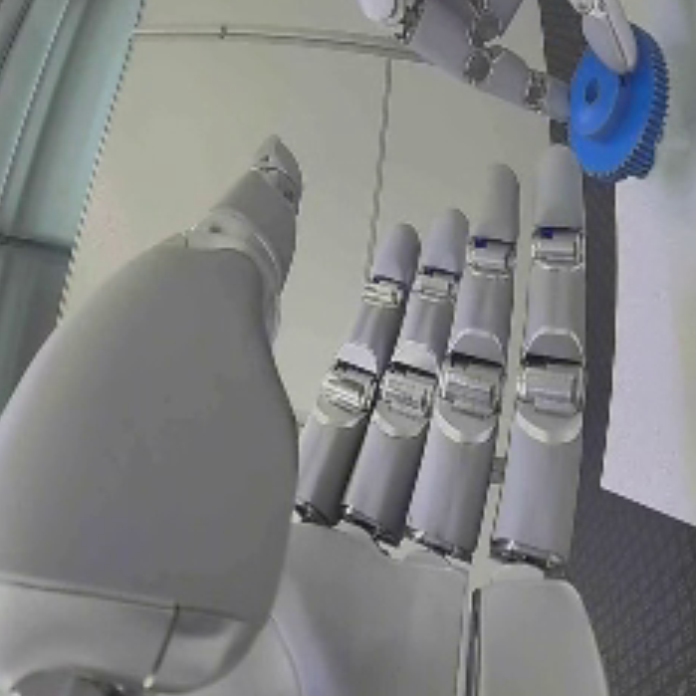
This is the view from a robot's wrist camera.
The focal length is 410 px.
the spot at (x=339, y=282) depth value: 40 in.
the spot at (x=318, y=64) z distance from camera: 40 in.
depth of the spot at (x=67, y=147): 55 in.
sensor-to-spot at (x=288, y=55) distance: 41 in.
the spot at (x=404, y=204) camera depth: 40 in.
